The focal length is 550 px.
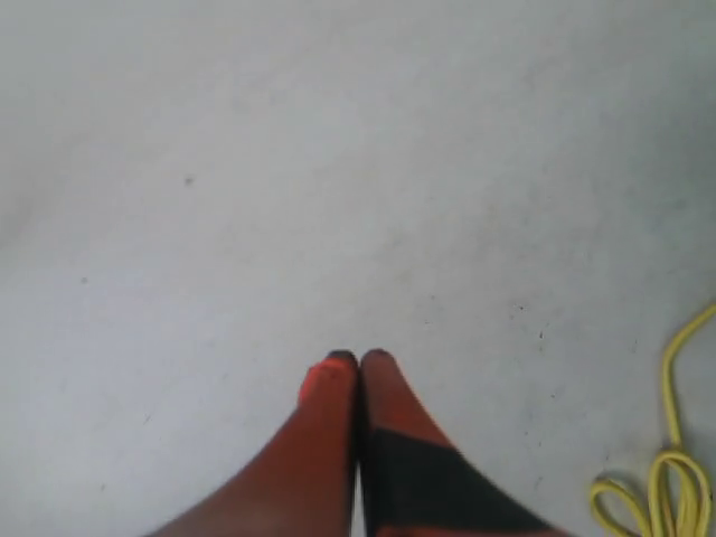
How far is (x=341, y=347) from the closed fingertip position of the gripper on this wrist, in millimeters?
184

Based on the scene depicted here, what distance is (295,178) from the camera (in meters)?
0.307

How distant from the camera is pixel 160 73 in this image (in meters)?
0.315

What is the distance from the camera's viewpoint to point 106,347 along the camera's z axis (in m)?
0.311

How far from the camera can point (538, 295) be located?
0.295 metres

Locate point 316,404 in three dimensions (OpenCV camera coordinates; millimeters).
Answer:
(-7, 26, 90)

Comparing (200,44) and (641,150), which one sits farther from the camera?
(200,44)

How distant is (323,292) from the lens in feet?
0.997

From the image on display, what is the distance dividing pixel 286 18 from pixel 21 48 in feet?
0.510

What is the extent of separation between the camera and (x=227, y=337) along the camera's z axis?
307mm

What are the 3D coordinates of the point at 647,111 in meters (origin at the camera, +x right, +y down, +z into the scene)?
(0.153, -0.070, 0.293)

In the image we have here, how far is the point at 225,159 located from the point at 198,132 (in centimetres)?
2.2

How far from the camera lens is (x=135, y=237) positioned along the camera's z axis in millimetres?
313

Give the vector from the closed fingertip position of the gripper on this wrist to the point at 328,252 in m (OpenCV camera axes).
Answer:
(-0.017, -0.027, 0.185)

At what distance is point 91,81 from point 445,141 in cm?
20.4

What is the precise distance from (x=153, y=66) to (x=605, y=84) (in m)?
0.249

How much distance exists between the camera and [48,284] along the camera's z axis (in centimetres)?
31.5

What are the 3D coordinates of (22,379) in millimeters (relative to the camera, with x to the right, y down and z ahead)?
(-188, 77, 314)

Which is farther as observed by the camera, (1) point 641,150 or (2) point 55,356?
(2) point 55,356

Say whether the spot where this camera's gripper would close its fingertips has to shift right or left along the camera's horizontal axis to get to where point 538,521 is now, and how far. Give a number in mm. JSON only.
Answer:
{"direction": "right", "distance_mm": 19}

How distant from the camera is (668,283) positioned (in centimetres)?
29.1

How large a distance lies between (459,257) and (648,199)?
4.04 inches

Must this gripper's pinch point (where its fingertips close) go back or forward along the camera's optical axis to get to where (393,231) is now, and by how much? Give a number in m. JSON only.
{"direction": "forward", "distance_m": 0.182}

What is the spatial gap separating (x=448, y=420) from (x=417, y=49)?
7.94 inches
